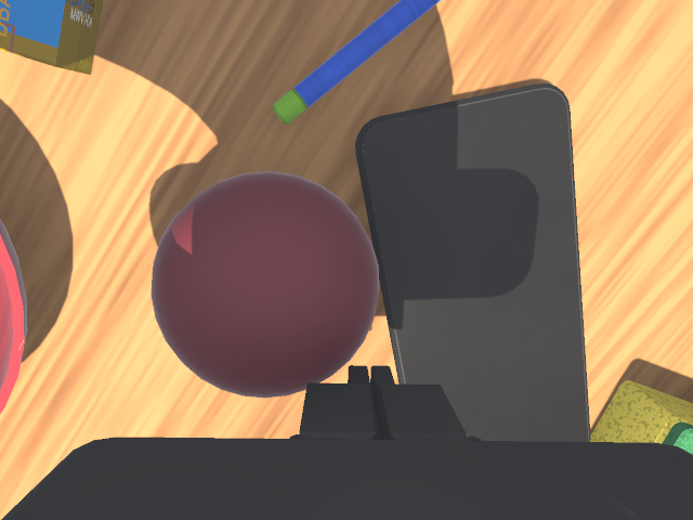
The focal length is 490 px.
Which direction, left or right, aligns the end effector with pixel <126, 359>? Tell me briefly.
Left for pixel <126, 359>.
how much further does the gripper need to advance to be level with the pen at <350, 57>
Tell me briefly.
Around 2.3 cm to go.
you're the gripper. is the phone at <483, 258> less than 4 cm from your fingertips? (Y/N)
N
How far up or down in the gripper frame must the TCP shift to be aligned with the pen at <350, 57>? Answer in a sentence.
Go 10.5 cm up.
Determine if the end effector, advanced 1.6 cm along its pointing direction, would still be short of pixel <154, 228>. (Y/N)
Y
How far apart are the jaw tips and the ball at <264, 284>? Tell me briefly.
approx 5.6 cm
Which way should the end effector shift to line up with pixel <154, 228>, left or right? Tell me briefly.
Left, judging by the image.
